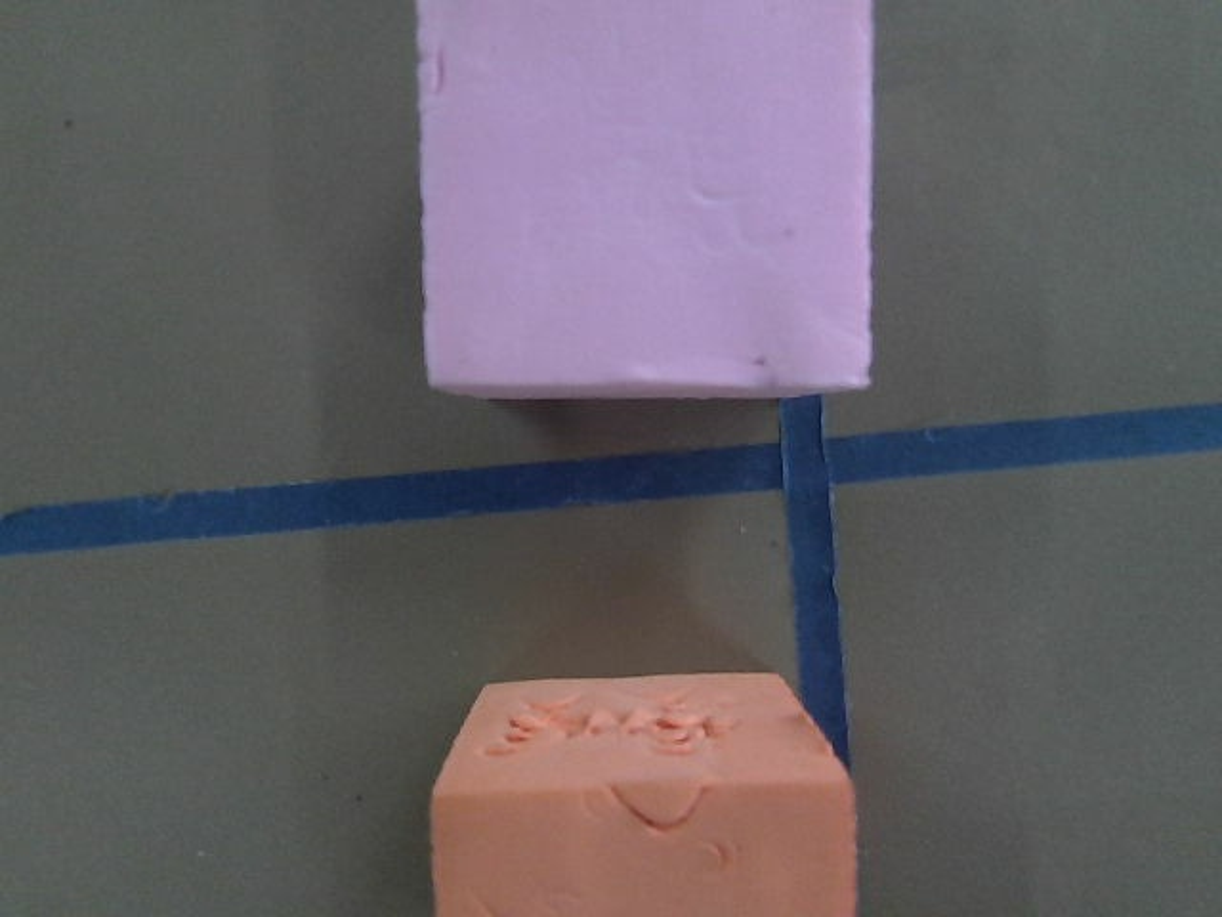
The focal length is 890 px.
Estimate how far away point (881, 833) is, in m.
0.187
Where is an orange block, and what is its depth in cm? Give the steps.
Location: (642, 793)
Endpoints: (432, 794), (854, 794)
Size in the image = 854 - 432 = 422 px
Real size ~ 5.7 cm
Distance = focal length * real size / size in the image = 890 * 5.7 / 422 = 12.0 cm
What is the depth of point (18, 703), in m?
0.183
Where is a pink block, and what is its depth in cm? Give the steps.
Location: (646, 191)
Endpoints: (424, 198), (869, 198)
Size in the image = 869 - 424 = 445 px
Real size ~ 6.1 cm
Distance = focal length * real size / size in the image = 890 * 6.1 / 445 = 12.2 cm
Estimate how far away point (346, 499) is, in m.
0.182
